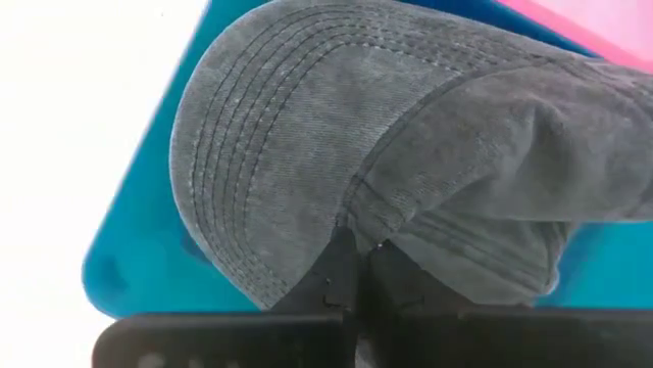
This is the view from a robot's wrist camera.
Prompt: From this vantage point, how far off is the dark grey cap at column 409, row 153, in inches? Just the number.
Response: 4.4

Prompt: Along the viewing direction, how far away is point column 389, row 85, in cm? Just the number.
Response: 11.3

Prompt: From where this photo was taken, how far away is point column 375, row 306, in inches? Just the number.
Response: 3.0

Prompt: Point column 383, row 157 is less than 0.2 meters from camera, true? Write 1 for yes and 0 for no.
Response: 1

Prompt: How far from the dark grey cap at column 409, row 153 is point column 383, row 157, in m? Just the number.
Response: 0.009

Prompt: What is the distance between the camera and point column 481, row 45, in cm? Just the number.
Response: 11.5

